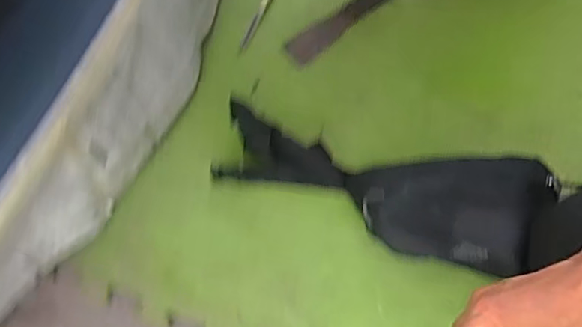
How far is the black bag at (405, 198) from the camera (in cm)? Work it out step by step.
Edges: (212, 168), (529, 233)
Real span ≈ 37.8 cm
Apparent span = √((529 − 212)² + (233 − 168)²) = 324 px
Focal length ≈ 510 px
Distance = focal length × real span ÷ apparent span = 510 × 37.8 ÷ 324 = 59.5 cm
